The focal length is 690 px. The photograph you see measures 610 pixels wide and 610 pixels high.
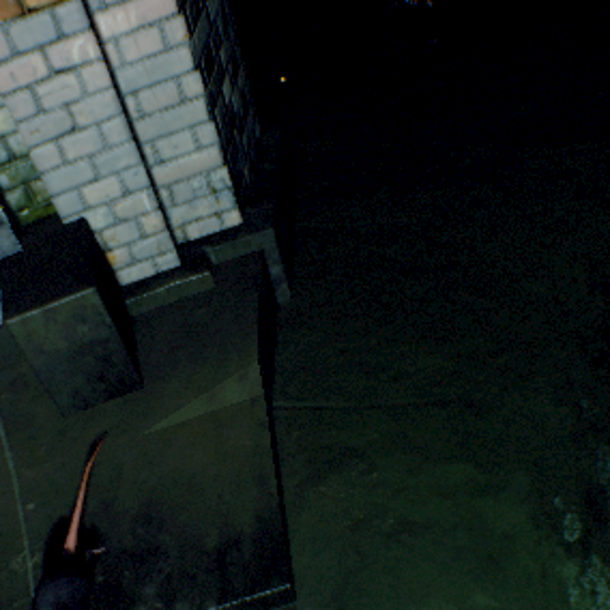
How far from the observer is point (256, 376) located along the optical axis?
245cm

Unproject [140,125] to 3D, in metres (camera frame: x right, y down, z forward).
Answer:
(-0.63, -0.64, 2.62)

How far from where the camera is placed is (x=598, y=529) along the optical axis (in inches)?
88.1

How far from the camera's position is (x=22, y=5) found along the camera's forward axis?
2.15m

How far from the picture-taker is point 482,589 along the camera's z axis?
1998 mm

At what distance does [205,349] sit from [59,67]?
1.05 metres

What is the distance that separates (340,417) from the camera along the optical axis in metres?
2.58

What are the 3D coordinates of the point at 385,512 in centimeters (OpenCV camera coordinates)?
(25, 69, 224)

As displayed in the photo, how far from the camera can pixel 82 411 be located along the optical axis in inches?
95.8

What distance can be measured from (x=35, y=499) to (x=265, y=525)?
0.84 meters

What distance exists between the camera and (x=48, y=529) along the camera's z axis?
7.07 ft

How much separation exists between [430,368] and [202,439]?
949mm

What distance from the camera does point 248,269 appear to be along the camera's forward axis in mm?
2827

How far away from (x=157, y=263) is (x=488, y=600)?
67.6 inches

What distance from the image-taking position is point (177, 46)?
250cm

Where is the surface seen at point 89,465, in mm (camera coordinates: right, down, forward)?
(-725, 538, 2161)
